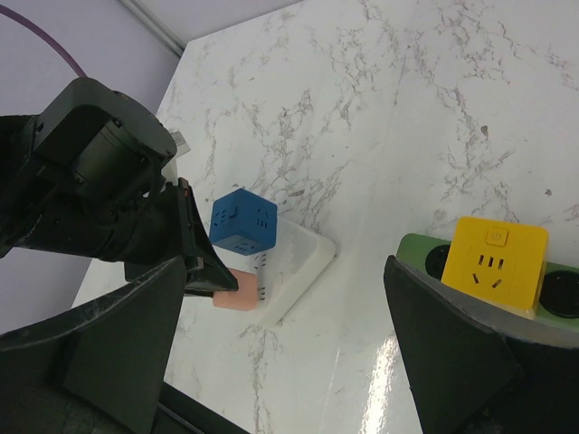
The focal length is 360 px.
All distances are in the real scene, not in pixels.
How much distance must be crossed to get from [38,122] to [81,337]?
191 millimetres

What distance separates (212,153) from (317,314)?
1.214 feet

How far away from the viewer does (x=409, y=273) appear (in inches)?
4.75

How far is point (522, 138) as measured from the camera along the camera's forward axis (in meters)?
0.358

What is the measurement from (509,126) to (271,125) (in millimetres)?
340

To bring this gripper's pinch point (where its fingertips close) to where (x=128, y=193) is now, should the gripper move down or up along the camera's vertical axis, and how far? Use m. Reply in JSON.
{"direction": "up", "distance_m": 0.037}

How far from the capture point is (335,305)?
1.314ft

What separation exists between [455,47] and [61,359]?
0.515 metres

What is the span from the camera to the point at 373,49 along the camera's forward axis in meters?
0.521

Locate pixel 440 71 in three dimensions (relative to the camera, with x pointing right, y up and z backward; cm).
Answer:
(19.2, 18.4, -44.2)

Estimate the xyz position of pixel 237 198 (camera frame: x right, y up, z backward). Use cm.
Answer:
(-5.9, 2.3, -41.5)

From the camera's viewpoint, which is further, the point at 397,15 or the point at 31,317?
the point at 31,317

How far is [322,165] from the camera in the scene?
0.490m

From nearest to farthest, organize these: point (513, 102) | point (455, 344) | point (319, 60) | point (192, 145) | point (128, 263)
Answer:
point (455, 344), point (128, 263), point (513, 102), point (319, 60), point (192, 145)

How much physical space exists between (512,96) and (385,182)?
0.528ft

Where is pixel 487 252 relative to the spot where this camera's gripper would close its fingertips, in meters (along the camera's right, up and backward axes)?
(0.146, -0.005, -0.105)

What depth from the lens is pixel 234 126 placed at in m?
0.636

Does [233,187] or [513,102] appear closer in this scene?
[513,102]

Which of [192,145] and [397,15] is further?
[192,145]

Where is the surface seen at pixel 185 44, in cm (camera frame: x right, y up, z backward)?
(-26.1, 44.0, -89.1)

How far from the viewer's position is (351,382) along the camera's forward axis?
1.179ft

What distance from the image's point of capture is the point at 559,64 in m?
0.366

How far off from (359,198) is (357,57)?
0.240 metres

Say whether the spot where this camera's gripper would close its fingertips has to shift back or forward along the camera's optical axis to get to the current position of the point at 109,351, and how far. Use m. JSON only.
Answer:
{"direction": "back", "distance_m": 0.061}

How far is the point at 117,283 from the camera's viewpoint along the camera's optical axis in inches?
25.68

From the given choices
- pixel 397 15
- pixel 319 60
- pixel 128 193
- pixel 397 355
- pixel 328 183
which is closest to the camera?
pixel 128 193

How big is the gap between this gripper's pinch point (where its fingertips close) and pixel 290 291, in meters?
0.263
